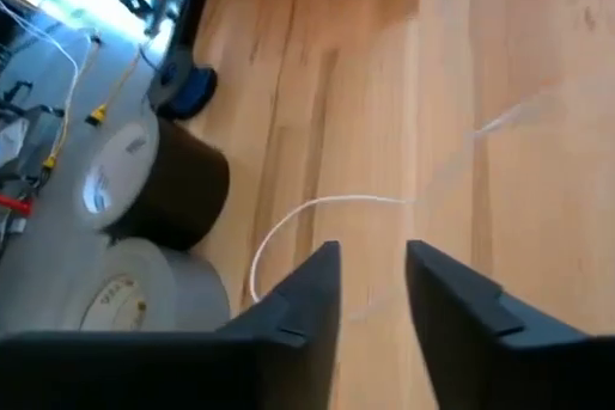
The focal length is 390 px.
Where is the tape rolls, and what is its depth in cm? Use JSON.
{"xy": [150, 219], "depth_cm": 29.5}
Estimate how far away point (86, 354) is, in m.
0.035
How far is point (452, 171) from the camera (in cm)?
24.2
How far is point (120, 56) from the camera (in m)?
2.899
